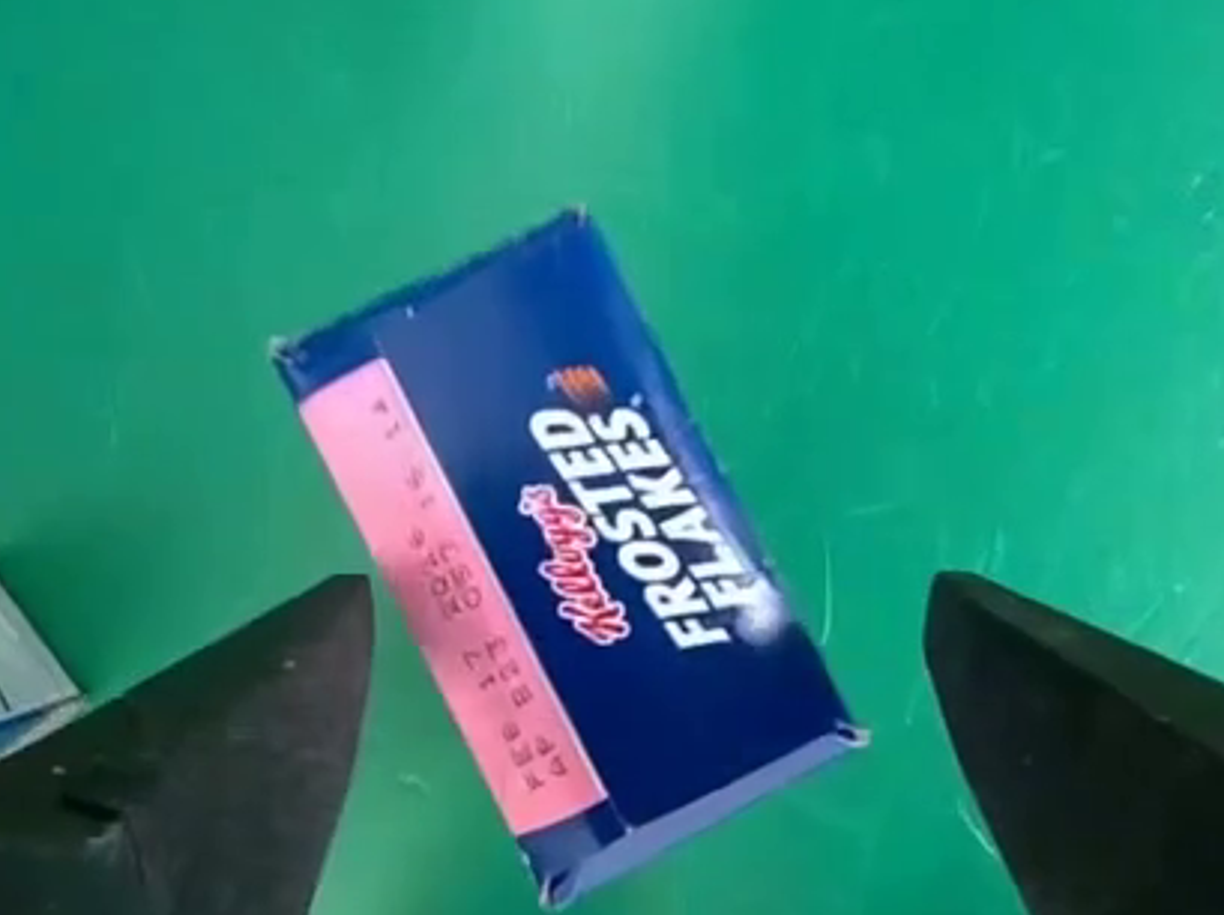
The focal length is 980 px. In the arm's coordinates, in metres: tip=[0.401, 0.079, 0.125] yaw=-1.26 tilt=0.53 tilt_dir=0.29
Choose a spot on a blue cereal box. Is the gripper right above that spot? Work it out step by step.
Blue cereal box: at (573, 557)
Where the gripper would land: (678, 634)
Gap right in the image ≈ -0.012 m
Gap up in the image ≈ 0.008 m
Image right, in the arm's axes = (cos(yaw), sin(yaw)) = (cos(-1.26), sin(-1.26)) = (0.306, -0.952)
Image up, in the arm's axes = (-sin(yaw), cos(yaw)) = (0.952, 0.306)
Move = gap right × image right + gap up × image up = -0.012 × (0.306, -0.952) + 0.008 × (0.952, 0.306) = (0.004, 0.014) m
Goal = tip + move = (0.401, 0.079) + (0.004, 0.014) = (0.405, 0.093) m
Length of the move = √(0.004² + 0.014²) = 0.015 m
Lined up (within 0.02 m)? 0.015 < 0.02, so yes
